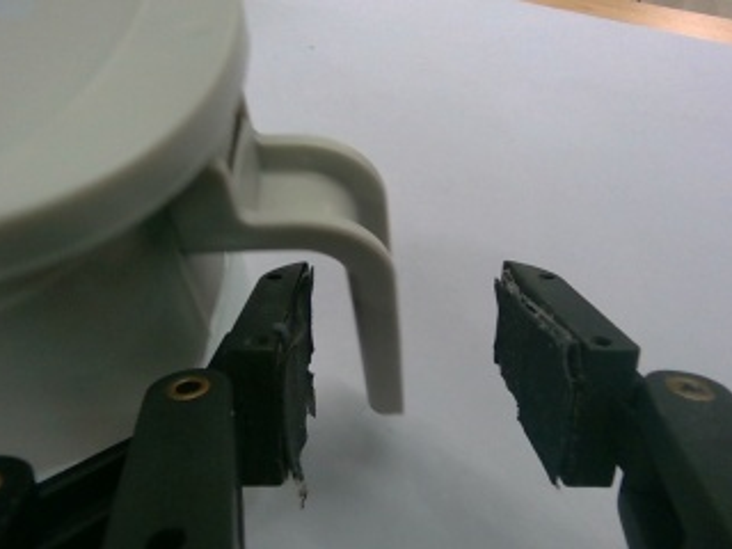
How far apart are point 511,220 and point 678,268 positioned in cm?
6.4

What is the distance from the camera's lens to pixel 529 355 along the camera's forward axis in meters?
0.086

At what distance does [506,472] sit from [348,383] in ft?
0.175

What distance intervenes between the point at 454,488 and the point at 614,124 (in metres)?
0.201

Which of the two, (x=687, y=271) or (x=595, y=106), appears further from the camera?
(x=595, y=106)

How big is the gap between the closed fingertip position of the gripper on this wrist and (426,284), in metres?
0.072

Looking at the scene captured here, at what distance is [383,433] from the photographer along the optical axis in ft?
0.486

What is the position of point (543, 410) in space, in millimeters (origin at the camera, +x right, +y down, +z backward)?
(29, 22, -81)

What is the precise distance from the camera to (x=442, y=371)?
161 mm

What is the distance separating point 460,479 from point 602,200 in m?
0.137

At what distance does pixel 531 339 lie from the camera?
0.084 meters

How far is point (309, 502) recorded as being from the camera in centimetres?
13.6

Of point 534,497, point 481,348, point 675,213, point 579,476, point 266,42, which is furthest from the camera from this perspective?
point 266,42

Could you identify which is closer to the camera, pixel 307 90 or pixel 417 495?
pixel 417 495

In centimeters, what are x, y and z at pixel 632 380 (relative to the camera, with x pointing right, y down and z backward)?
(3.8, 1.5, -7.0)

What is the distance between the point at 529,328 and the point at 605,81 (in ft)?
0.809

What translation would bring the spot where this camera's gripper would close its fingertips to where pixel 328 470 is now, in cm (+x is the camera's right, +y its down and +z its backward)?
(-1.9, 4.9, -2.9)

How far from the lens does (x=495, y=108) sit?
0.258m

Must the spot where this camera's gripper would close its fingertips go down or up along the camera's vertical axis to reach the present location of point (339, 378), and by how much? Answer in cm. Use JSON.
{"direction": "down", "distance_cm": 2.7}

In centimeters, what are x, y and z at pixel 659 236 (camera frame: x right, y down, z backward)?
(11.7, -1.5, -19.8)

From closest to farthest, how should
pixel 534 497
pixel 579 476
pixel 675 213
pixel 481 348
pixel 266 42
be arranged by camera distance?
pixel 579 476 → pixel 534 497 → pixel 481 348 → pixel 675 213 → pixel 266 42

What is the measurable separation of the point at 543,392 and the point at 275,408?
1.68 inches

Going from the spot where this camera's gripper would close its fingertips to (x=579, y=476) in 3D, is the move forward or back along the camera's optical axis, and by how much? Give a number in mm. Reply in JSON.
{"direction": "back", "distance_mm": 39}

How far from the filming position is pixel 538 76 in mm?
278

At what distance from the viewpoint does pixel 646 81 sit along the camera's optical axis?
275mm

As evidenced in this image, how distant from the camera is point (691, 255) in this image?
0.629 ft

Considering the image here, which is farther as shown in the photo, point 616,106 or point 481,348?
point 616,106
